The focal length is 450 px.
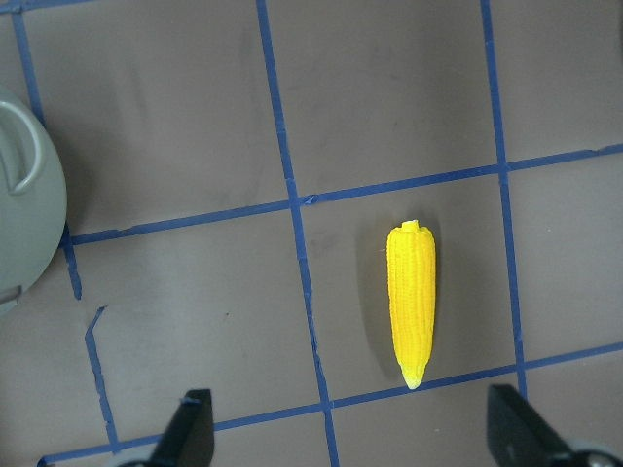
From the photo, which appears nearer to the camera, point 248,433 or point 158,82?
point 158,82

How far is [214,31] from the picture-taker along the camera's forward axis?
1.516 feet

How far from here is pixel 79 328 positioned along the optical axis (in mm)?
491

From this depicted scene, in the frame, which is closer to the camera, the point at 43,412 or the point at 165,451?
the point at 165,451

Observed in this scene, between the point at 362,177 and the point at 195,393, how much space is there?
38.0cm

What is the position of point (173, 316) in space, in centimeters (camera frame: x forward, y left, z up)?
(49.7, 15.3, -9.0)

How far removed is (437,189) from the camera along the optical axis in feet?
1.652

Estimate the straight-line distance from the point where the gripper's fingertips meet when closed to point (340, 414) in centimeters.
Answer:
39.9

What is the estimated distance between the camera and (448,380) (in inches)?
21.05

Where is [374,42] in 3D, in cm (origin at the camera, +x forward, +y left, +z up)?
(47.6, -6.5, 20.4)

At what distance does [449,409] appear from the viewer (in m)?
0.539

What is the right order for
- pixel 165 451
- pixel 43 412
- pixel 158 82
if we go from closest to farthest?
1. pixel 165 451
2. pixel 158 82
3. pixel 43 412

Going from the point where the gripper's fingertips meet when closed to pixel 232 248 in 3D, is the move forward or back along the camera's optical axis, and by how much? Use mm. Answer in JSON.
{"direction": "forward", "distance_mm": 333}

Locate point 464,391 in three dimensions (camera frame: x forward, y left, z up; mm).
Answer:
(538, -181, -187)

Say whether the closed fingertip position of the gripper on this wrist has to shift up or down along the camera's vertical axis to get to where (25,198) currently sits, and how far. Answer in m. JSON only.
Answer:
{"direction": "up", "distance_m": 0.089}

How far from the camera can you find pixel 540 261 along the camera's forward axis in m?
0.524

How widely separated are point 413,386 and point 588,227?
27.5 centimetres

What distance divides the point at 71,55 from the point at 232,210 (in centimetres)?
22.2

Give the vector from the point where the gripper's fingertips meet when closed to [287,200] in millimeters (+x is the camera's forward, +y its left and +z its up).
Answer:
(331, 40, 95)

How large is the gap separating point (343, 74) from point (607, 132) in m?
0.309

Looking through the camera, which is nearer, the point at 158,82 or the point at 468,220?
the point at 158,82

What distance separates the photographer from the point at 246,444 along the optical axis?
52.4 cm

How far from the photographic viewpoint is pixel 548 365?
1.779 feet

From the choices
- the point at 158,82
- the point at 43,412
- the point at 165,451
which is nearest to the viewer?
the point at 165,451

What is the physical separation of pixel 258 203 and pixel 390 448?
1.083 feet

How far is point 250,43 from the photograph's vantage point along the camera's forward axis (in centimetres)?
46.6

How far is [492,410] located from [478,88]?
43.0cm
